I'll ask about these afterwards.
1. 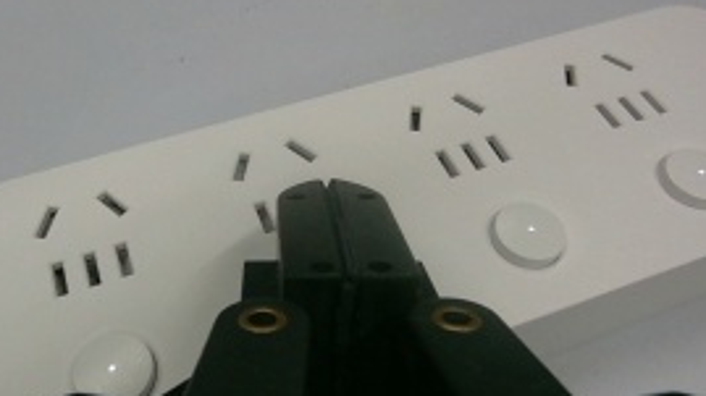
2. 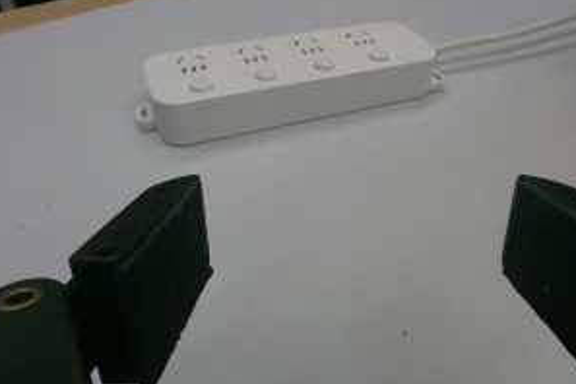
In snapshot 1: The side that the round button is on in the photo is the right.
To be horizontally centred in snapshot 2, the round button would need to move right.
